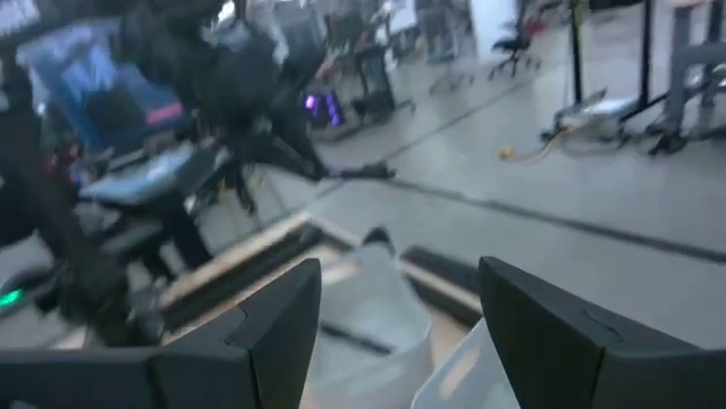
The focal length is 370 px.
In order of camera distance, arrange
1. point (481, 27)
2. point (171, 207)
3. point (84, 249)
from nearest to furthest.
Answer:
point (84, 249), point (171, 207), point (481, 27)

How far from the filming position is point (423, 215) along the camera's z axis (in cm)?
245.8

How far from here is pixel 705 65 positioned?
6.623 ft

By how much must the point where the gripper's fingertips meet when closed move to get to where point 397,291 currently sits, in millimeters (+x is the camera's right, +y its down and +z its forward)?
(35, 95, 381)

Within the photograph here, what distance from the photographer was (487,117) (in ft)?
12.464

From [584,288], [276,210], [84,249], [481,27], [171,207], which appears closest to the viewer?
[84,249]

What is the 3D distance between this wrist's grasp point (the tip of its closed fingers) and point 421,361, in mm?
273

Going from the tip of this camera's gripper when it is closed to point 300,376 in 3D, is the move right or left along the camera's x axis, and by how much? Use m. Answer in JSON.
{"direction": "left", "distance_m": 0.025}

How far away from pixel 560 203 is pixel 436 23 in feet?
14.073

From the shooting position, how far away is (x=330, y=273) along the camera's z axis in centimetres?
51.1

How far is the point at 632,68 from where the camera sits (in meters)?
3.491

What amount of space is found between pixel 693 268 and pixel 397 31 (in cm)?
429.3

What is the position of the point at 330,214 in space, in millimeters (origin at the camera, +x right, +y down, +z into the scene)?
(-256, 63, 2877)

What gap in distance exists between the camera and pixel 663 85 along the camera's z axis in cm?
280.8

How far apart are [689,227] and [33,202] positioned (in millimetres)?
2254

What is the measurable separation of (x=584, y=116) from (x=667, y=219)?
137.4cm

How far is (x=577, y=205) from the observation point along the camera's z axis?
6.757 ft

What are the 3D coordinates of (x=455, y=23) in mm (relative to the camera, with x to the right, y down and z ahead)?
(1387, -2752, 5515)

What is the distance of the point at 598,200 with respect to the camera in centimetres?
204.6

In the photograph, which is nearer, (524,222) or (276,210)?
(524,222)

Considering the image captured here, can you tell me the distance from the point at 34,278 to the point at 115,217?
0.244 metres

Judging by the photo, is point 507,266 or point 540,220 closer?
point 507,266

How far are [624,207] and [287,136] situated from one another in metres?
2.147

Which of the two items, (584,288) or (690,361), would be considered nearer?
(690,361)

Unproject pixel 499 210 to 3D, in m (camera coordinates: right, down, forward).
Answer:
(0.832, 0.029, 2.243)

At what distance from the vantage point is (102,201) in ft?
3.453

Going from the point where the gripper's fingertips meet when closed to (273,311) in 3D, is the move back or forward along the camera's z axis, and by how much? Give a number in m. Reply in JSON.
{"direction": "back", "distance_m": 0.038}
